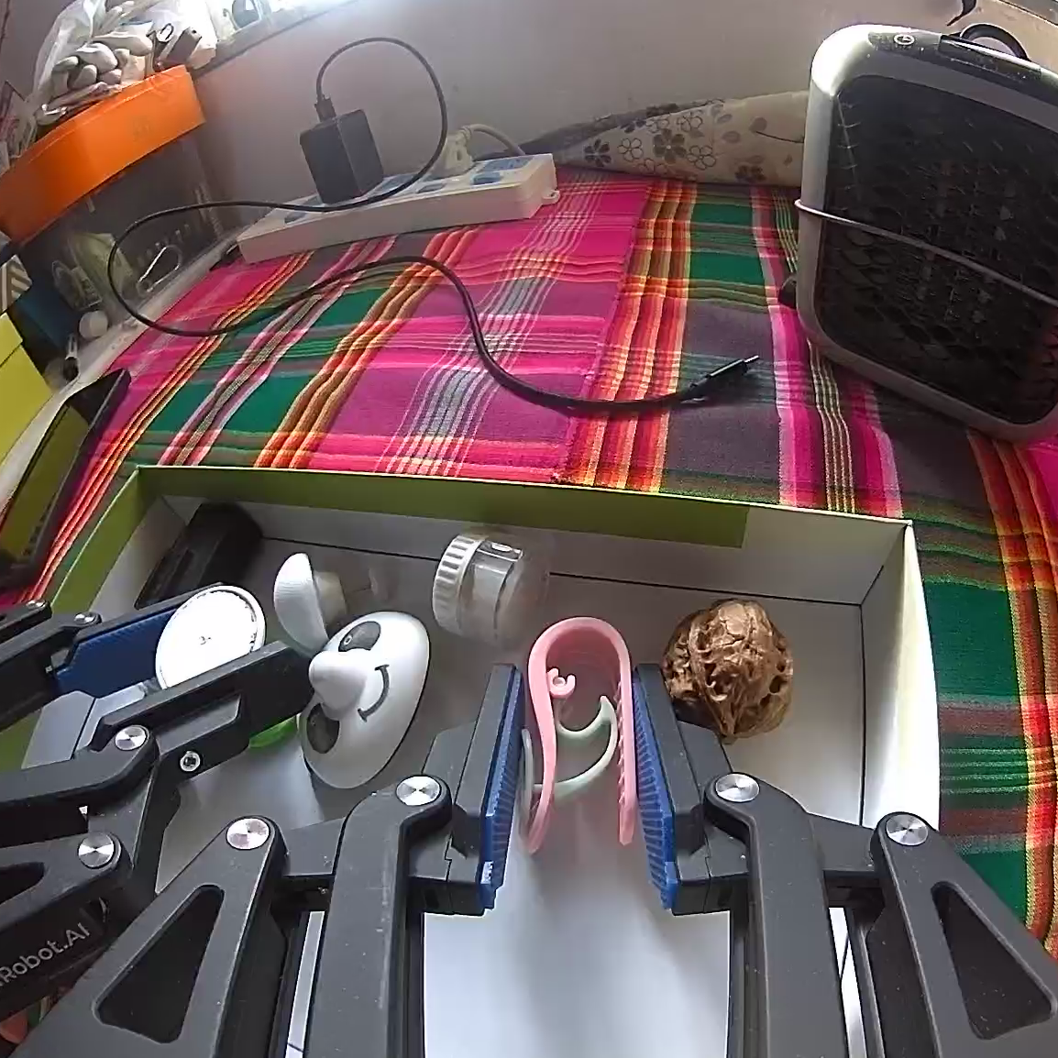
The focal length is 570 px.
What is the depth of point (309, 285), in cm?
30.7
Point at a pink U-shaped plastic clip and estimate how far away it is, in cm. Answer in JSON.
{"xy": [575, 652], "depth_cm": 12.1}
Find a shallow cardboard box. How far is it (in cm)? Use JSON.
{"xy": [446, 499], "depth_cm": 13.3}
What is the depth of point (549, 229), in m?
0.295
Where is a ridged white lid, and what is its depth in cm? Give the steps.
Location: (487, 590)
Opposite edges: (470, 639), (506, 535)
Size in pixels = sqrt((506 - 470)^2 + (639 - 535)^2) = 110 px
True size ≈ 2.5 cm
Distance from the camera = focal length * true size / size in pixels = 570 * 2.5 / 110 = 13.0 cm
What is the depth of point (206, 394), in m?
0.245
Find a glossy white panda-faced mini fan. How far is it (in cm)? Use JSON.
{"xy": [368, 700], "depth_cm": 11.2}
